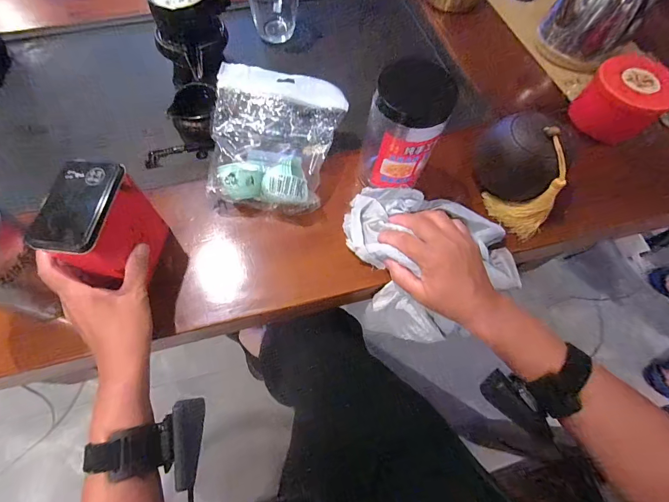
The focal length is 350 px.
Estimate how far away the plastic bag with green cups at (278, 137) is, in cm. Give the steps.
Endpoints: (285, 73), (264, 211)
Real size ≈ 18.8 cm
Size in pixels = √((285 - 264)² + (211 - 73)²) = 140 px
Distance from the camera = focal length · real size / size in pixels = 350 · 18.8 / 140 = 47.0 cm
